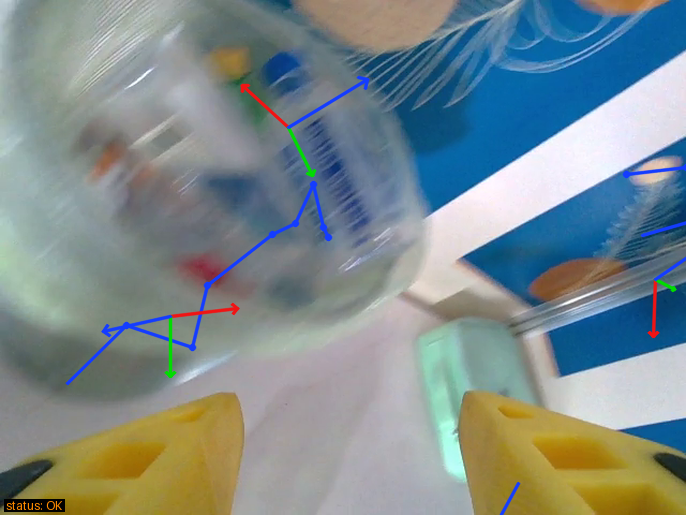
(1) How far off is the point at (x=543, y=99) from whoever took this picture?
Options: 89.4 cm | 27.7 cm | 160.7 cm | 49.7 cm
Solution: 49.7 cm
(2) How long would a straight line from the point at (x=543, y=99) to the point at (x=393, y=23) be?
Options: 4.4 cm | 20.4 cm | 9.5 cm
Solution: 20.4 cm
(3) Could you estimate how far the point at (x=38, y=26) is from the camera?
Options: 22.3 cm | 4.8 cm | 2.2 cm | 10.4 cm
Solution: 22.3 cm
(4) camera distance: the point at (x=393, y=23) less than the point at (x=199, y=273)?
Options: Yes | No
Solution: No
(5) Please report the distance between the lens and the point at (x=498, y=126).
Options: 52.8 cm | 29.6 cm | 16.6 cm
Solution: 52.8 cm
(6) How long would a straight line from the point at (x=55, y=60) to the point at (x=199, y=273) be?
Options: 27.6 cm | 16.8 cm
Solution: 16.8 cm
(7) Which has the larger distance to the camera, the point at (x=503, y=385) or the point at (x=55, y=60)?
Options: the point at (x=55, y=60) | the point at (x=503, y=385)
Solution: the point at (x=503, y=385)
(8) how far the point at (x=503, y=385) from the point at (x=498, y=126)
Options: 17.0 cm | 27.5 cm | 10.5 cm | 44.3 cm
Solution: 44.3 cm
